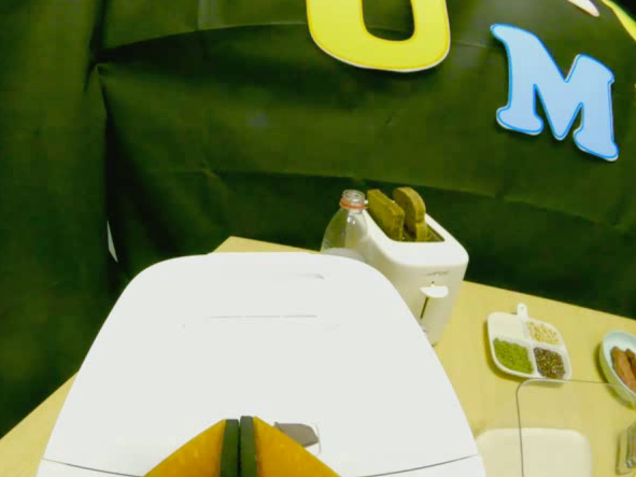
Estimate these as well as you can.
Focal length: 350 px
estimated 3D distance, pixel (128, 268) to pixel (184, 108):
55.4 cm
pixel (188, 238) camera depth:
84.4 cm
depth of pixel (128, 268):
89.5 cm
est. distance pixel (78, 286) to pixel (393, 131):
86.4 cm
pixel (184, 108) distance from viewpoint:
69.6 cm
